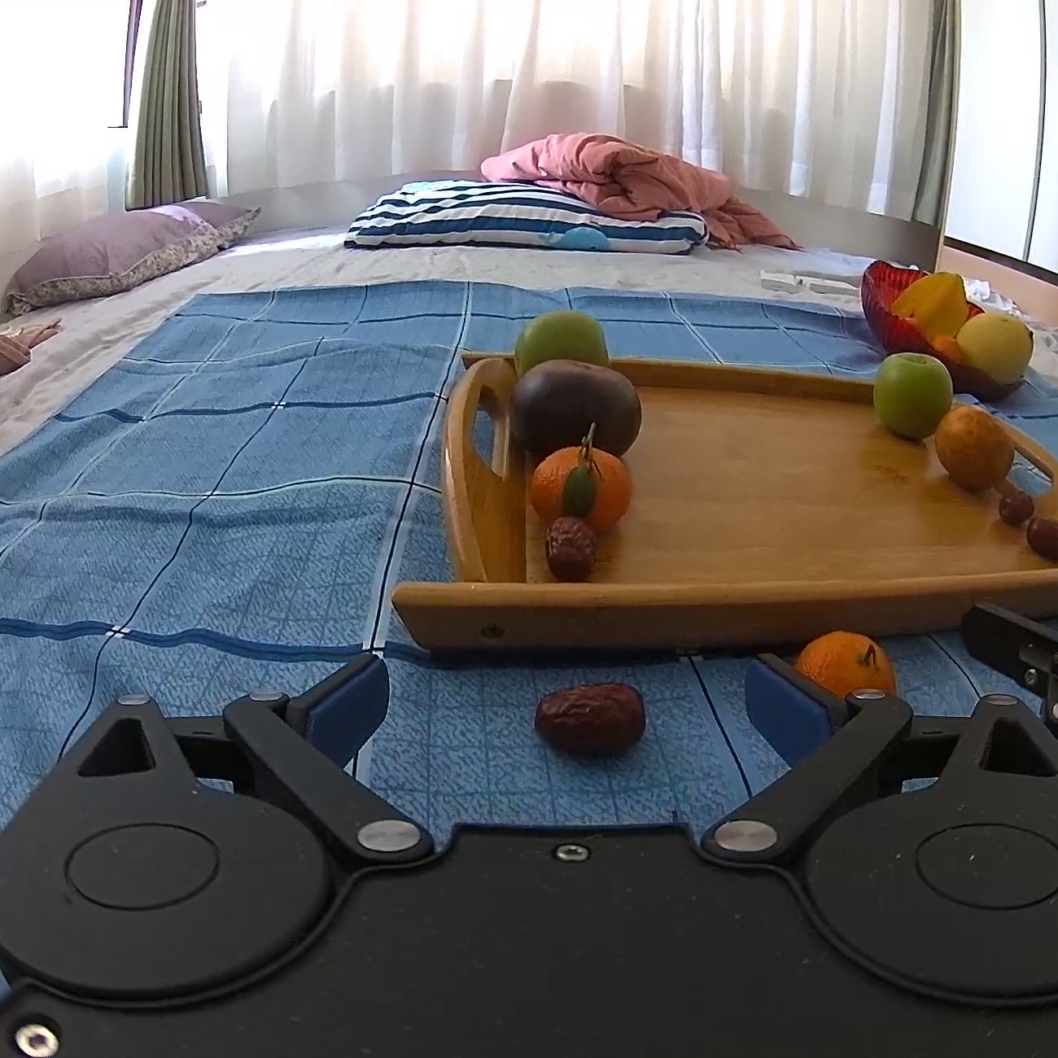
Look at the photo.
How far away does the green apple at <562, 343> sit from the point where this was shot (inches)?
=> 12.9 in
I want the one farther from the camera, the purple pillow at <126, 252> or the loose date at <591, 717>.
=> the purple pillow
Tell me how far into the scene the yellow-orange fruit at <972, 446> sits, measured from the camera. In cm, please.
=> 28.8 cm
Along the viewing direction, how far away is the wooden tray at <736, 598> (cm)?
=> 19.0 cm
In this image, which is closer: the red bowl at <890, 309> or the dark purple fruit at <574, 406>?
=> the dark purple fruit
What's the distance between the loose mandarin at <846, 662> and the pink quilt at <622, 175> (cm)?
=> 109.7 cm
